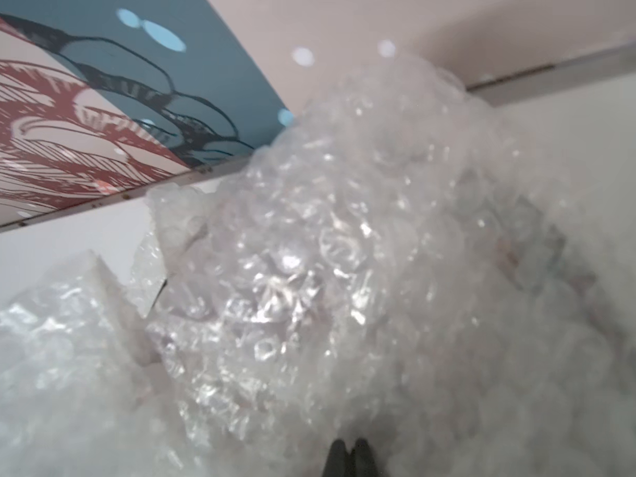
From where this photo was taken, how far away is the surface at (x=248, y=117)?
7.2 in, roughly.

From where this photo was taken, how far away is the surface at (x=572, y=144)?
3.9 in, roughly.

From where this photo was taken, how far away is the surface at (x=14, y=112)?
8.2 in, roughly.

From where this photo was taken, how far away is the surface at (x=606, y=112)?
3.8 in, roughly.

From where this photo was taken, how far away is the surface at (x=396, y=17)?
5.2 in, roughly.

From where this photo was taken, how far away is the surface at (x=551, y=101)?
4.2 in, roughly.

